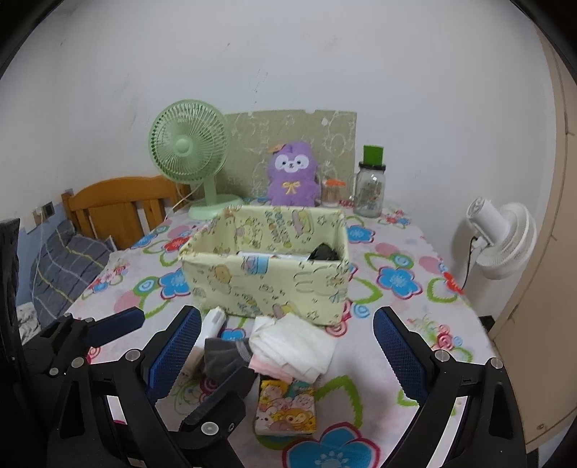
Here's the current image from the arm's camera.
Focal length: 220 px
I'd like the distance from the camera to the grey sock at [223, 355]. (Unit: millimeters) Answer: Around 193 millimeters.
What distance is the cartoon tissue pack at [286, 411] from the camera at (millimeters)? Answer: Around 153 millimeters.
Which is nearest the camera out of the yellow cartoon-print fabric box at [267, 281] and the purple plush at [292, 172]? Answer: The yellow cartoon-print fabric box.
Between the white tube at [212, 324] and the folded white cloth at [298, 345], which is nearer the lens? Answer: The folded white cloth.
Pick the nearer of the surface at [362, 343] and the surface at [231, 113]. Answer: The surface at [362, 343].
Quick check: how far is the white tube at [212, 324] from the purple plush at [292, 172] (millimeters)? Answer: Around 440 millimeters.
